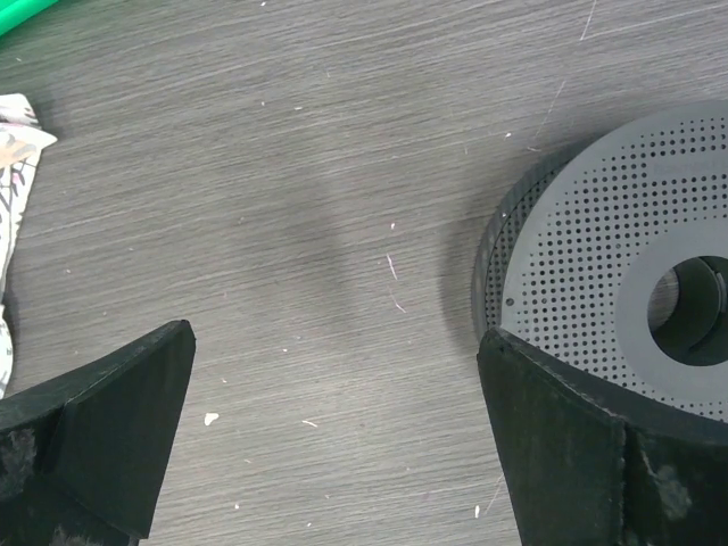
How far into the scene is point (222,150), counting from the camera?

30.0 centimeters

From the camera's viewpoint, is point (686,251) closer in than point (258,413)? Yes or no?

yes

How far does point (292,43) lie from the point of view of this shot?

29.4 centimeters

Depth to point (59,350), please.

31.1 centimeters

What distance is point (174,203) from the camera at?

30.3 centimeters

